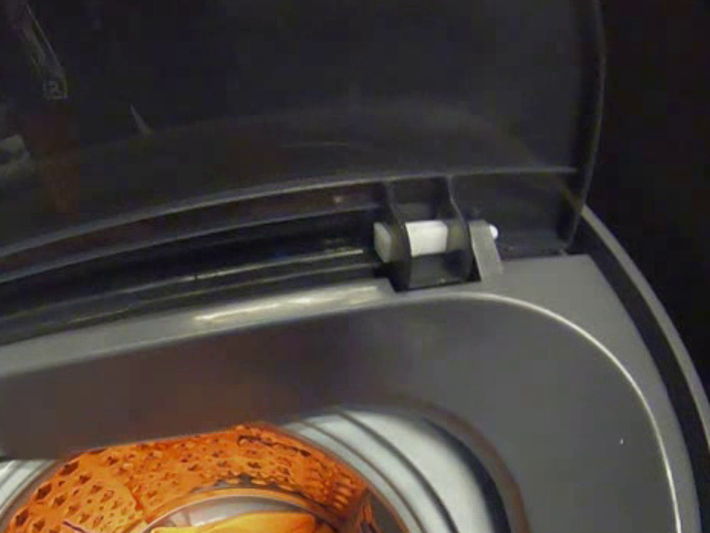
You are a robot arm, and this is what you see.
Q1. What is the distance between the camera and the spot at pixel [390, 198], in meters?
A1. 0.174

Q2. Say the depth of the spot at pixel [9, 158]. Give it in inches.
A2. 4.8

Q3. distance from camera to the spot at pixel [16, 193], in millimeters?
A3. 128

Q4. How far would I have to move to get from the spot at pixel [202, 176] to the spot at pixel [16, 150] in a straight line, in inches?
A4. 2.3

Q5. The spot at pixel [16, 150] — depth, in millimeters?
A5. 121

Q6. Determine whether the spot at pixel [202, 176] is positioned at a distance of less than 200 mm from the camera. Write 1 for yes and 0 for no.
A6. 1

